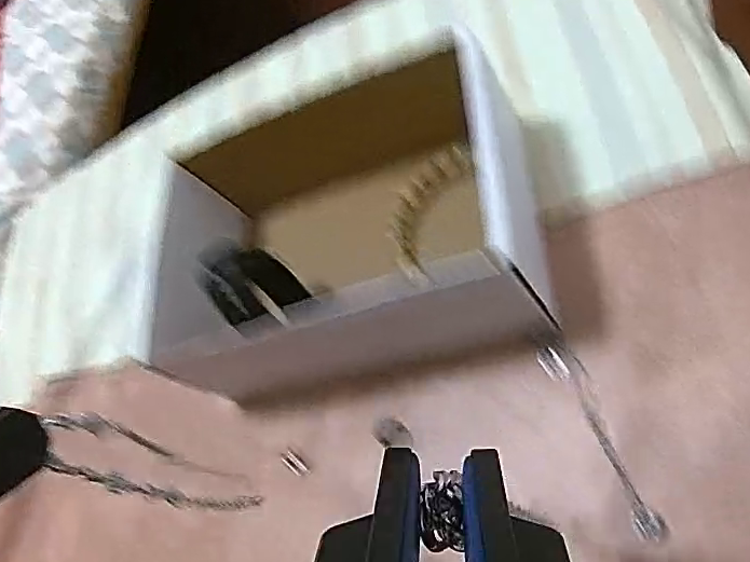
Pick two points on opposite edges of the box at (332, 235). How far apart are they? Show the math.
True span ≈ 13.8 cm
Edges: (305, 103), (362, 374)
Span in pixels = sqrt((362 - 305)^2 + (374 - 103)^2) = 277 px
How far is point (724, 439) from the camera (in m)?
0.24
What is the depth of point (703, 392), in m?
0.25
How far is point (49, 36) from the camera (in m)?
0.66
